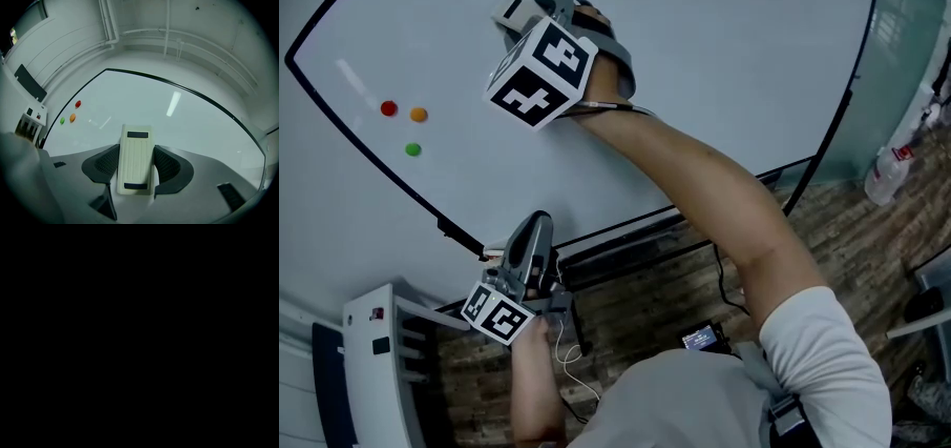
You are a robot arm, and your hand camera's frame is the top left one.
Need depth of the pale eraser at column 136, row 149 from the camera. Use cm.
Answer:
I'd say 8.8 centimeters.
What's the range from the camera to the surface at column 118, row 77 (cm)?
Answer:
The depth is 25.4 centimeters.
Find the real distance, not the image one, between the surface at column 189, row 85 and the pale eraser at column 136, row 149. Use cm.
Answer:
The distance is about 93.2 centimeters.
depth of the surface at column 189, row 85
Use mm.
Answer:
Its depth is about 670 millimeters.
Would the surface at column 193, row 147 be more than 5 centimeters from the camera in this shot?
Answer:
Yes
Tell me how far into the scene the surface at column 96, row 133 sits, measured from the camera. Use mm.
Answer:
139 millimeters from the camera.
